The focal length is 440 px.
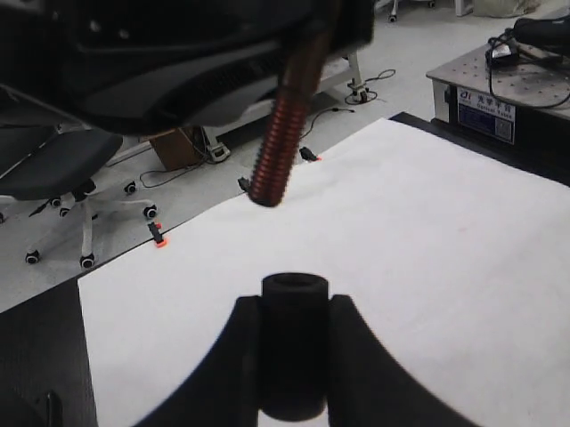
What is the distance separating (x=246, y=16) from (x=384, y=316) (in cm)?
41.6

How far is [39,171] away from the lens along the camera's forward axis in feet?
6.354

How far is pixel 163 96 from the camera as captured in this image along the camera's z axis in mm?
126

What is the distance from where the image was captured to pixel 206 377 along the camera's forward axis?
0.263 feet

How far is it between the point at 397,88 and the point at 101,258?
1.886 meters

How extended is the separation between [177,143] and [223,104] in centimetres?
253.5

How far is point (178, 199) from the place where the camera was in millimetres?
2288

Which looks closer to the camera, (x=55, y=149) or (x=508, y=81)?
(x=508, y=81)

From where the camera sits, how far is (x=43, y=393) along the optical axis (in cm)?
50.4

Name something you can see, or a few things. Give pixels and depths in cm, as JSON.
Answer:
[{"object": "black hollow sleeve", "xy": [294, 355], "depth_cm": 10.6}]

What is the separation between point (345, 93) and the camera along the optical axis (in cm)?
279.6

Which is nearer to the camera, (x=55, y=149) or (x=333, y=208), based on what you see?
(x=333, y=208)

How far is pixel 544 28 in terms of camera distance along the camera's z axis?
67.1 centimetres

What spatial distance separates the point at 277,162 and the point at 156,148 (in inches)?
101.65

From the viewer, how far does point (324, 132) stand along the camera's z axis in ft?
8.045

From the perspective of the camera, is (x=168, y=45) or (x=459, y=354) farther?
(x=459, y=354)

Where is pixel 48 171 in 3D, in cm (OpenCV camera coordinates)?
(-104.3, -10.1, 190.9)

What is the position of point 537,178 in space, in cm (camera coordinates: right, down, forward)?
(32.0, -2.1, 56.9)
